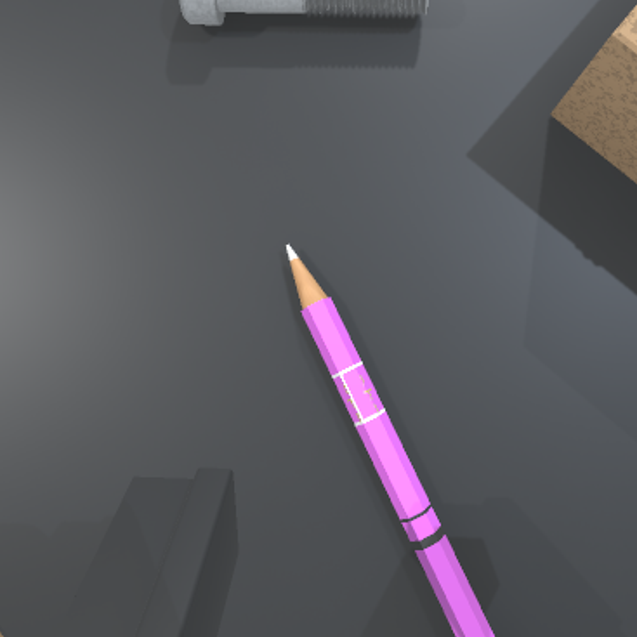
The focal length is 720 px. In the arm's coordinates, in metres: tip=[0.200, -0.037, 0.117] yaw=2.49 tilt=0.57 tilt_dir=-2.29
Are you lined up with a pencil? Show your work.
Pencil: pixel (396, 471)
Spot straight below the gripper: (415, 465)
Gap right in the picture: about -0.005 m
Gap up in the picture: about 0.000 m
Picture right, in the arm's axes = (cos(yaw), sin(yaw)) = (cos(2.49), sin(2.49)) = (-0.795, 0.606)
Picture up, in the arm's axes = (-sin(yaw), cos(yaw)) = (-0.606, -0.795)
Move = gap right * picture right + gap up * picture up = -0.005 * (-0.795, 0.606) + 0.000 * (-0.606, -0.795) = (0.004, -0.003) m
Goal = tip + move = (0.200, -0.037) + (0.004, -0.003) = (0.204, -0.040) m
Length of the move = sqrt(0.004^2 + (-0.003)^2) = 0.005 m
Lined up (within 0.02 m)? 0.005 < 0.02, so yes
